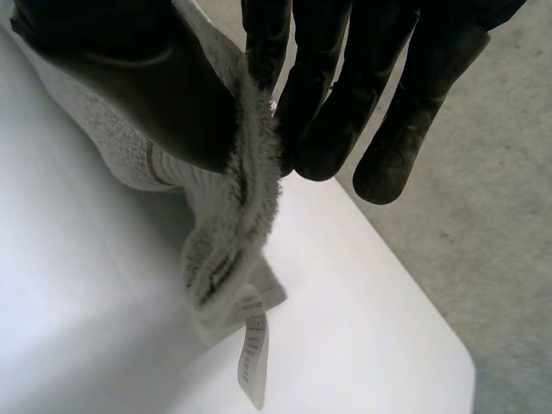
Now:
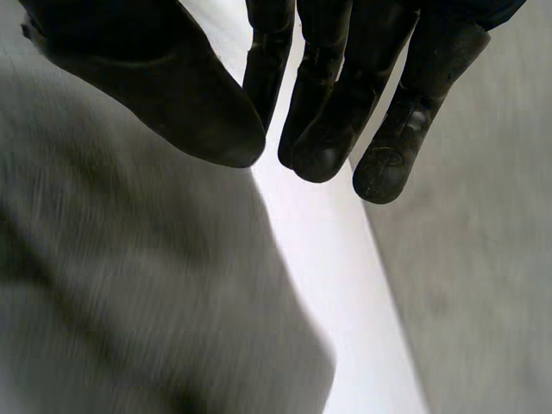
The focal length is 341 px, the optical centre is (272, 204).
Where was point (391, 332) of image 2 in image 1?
[337, 201]
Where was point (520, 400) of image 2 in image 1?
[438, 207]
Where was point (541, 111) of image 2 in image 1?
out of view
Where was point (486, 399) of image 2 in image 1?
[419, 218]
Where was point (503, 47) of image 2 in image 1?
out of view
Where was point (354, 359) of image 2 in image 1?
[299, 220]
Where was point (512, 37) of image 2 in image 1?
out of view
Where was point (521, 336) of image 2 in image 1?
[424, 163]
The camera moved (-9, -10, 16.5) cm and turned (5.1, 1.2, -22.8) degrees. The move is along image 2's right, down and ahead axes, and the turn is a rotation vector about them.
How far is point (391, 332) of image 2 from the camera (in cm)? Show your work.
In image 1: (337, 201)
Lens distortion: small
Without the rotation = (337, 201) rotated by (-5.1, -1.2, 22.8) degrees = (320, 255)
Disparity in y = 255 - 332 = -77 px
Pixels from centre = 255 - 204 = 51 px
Depth = (focal length * move down - pixels from centre * move ahead) / disparity = (341 * (-10) - 51 * 16.5) / (-77) = (-3410 - 841.5) / (-77) = -4251.5 / (-77) = 55.2 cm
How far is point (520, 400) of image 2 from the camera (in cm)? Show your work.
In image 1: (438, 207)
Lens distortion: small
Without the rotation = (438, 207) rotated by (-5.1, -1.2, 22.8) degrees = (411, 300)
Disparity in x = 411 - 520 = -109 px
Pixels from centre = 411 - 272 = 139 px
Depth = (focal length * move right - pixels from centre * move ahead) / disparity = (341 * (-9) - 139 * 16.5) / (-109) = (-3069 - 2293.5) / (-109) = -5362.5 / (-109) = 49.2 cm
